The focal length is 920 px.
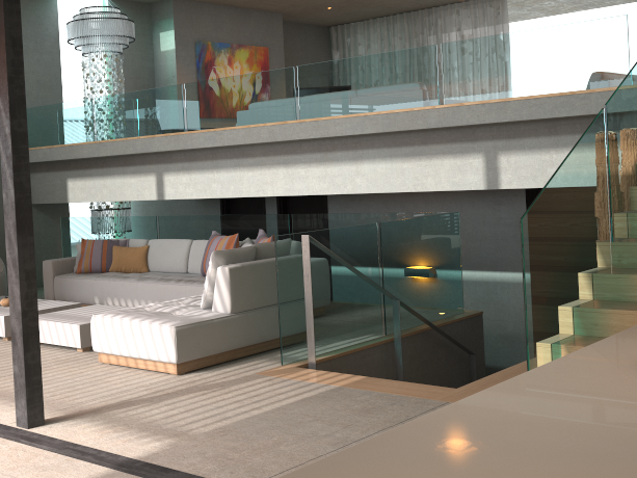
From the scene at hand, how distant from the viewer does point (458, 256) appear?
9.01 metres

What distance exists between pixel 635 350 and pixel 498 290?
25.0ft

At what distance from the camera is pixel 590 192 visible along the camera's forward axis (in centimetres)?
610

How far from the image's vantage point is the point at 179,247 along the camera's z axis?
33.4 feet

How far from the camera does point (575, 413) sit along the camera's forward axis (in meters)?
2.04

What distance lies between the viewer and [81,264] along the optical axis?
1049cm

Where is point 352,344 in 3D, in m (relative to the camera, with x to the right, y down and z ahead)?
(0.28, 0.86, 7.67)

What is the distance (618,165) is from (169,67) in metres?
9.29

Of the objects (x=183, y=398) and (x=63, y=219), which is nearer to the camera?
(x=183, y=398)

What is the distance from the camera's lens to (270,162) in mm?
9835

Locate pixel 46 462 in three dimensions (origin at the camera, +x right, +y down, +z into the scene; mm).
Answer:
(-1443, 1187, 4831)

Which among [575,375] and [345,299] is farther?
[345,299]

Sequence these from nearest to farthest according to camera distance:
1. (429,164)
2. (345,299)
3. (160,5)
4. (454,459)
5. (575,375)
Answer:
(454,459) < (575,375) < (345,299) < (429,164) < (160,5)

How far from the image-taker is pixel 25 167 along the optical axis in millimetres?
5376

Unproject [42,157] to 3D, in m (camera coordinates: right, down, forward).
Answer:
(-3.67, -1.08, 11.93)

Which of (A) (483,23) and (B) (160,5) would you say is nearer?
(B) (160,5)

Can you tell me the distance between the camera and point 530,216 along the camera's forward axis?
5.42m

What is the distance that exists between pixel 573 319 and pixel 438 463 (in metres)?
4.36

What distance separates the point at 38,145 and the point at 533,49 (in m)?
7.21

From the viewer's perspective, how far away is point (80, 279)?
33.3 feet

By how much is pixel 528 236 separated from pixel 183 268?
5.42 meters

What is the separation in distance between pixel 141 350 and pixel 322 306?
147 centimetres

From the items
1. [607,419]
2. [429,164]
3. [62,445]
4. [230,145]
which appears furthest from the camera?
[230,145]
